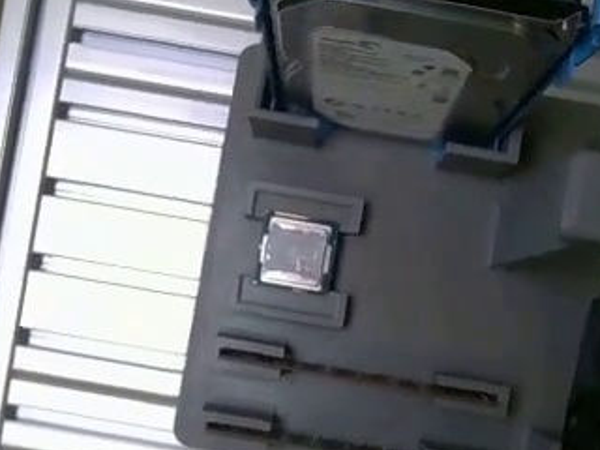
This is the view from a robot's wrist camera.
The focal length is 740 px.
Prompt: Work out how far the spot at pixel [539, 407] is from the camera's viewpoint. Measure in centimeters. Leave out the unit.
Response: 36.1

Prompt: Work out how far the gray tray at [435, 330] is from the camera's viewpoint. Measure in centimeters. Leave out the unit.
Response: 36.7

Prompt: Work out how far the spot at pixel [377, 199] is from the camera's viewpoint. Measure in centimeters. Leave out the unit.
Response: 37.5

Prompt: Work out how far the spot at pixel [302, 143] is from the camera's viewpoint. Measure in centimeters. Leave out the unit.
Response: 37.4

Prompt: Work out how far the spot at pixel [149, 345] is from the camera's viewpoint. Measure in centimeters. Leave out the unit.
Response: 37.8

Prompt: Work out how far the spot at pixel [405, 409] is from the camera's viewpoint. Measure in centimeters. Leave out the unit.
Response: 36.2

